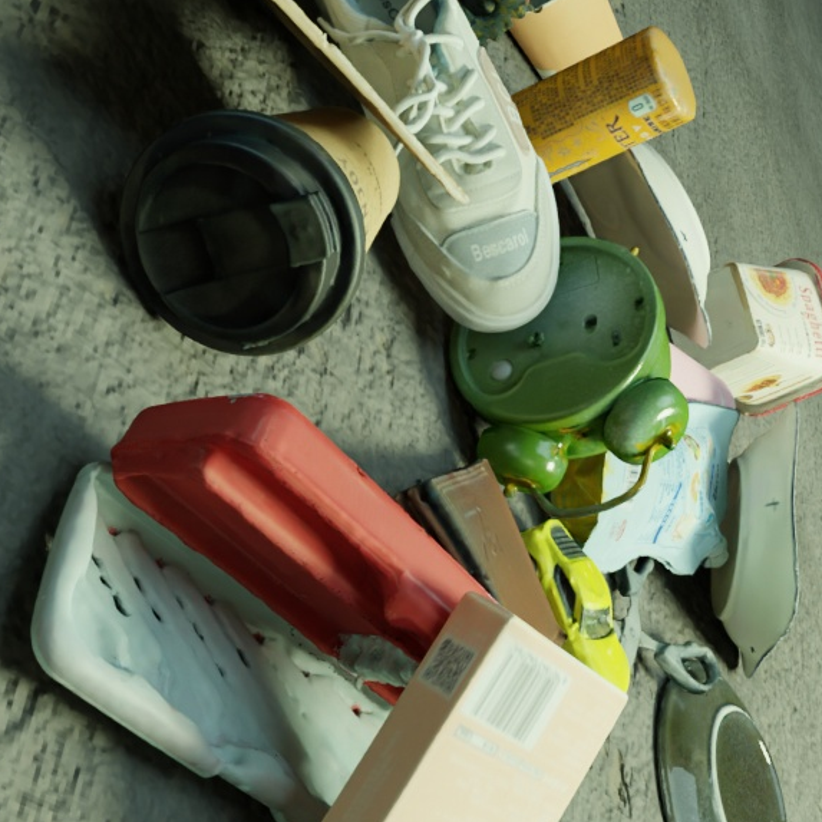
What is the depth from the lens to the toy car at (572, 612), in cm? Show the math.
Edge pixels: (555, 519), (619, 689)
True size across the view ≈ 9.4 cm
Size in pixels = sqrt((619 - 555)^2 + (689 - 519)^2) = 182 px
Focal length ≈ 1320 px
Depth = focal length * true size / size in pixels = 1320 * 9.4 / 182 = 68.2 cm
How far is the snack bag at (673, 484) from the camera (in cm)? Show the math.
Edge pixels: (690, 403), (690, 575)
True size across the view ≈ 10.4 cm
Size in pixels = 575 - 403 = 172 px
Depth = focal length * true size / size in pixels = 1320 * 10.4 / 172 = 79.8 cm
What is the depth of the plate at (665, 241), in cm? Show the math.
Edge pixels: (602, 162), (709, 344)
True size across the view ≈ 14.1 cm
Size in pixels = sqrt((709 - 602)^2 + (344 - 162)^2) = 211 px
Depth = focal length * true size / size in pixels = 1320 * 14.1 / 211 = 88.2 cm
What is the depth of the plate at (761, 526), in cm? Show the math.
Edge pixels: (755, 439), (754, 672)
True size across the view ≈ 15.8 cm
Size in pixels = sqrt((755 - 754)^2 + (672 - 439)^2) = 233 px
Depth = focal length * true size / size in pixels = 1320 * 15.8 / 233 = 89.5 cm
